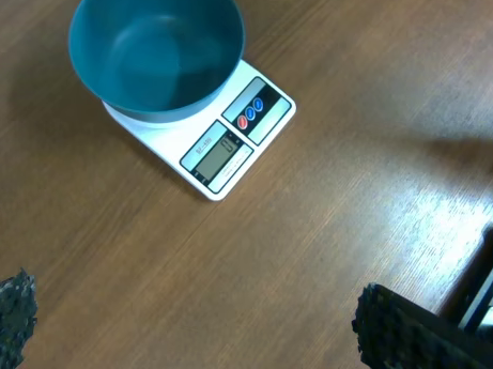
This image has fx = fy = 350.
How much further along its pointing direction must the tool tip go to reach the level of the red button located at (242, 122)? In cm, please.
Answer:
The red button located at (242, 122) is 31.4 cm ahead.
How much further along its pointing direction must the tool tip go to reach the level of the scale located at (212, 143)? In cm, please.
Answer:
The scale located at (212, 143) is 29.6 cm ahead.
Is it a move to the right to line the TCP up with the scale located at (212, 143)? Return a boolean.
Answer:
true
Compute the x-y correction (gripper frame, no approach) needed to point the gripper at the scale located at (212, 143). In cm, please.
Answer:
To center the scale located at (212, 143) on the tool axis, the gripper moves 1.2 cm to the right and 6.6 cm down.
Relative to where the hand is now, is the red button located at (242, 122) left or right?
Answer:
Right, judging by the image.
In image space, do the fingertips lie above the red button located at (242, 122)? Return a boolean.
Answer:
False.
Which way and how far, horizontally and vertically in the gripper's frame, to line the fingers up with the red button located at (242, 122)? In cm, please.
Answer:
The alignment correction needed for the red button located at (242, 122) in the gripper frame is 4.6 cm to the right and 4.6 cm down.
